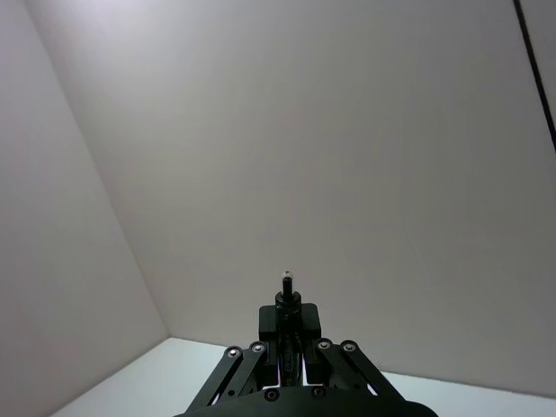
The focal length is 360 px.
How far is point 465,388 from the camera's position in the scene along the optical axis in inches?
17.38

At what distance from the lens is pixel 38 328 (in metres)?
0.766

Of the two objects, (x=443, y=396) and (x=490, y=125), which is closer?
(x=490, y=125)

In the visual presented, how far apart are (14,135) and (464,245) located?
0.905 m

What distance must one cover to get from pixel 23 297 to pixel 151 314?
0.976 feet

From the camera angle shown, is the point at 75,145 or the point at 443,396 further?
the point at 75,145

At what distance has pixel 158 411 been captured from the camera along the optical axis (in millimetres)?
633

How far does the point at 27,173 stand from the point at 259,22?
64.7 centimetres

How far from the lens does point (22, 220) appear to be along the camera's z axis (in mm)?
772

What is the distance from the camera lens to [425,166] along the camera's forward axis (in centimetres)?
39.2

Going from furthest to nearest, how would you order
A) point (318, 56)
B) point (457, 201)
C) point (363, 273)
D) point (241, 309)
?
1. point (241, 309)
2. point (363, 273)
3. point (318, 56)
4. point (457, 201)

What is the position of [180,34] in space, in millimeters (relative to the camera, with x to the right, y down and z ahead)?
(-157, -281, 570)

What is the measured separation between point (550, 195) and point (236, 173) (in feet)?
1.396

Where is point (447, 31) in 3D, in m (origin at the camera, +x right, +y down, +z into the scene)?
(0.162, -0.170, 0.336)

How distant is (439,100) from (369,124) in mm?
83

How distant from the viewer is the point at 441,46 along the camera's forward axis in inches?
13.53

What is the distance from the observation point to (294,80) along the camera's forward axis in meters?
0.467

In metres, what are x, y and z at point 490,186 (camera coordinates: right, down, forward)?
(0.215, -0.022, 0.354)

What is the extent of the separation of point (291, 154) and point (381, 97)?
15.6 cm

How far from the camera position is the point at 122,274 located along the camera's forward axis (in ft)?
2.983

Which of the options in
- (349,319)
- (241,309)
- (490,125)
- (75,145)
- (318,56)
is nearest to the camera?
(490,125)

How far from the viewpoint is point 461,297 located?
412mm

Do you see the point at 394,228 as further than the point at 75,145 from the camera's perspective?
No
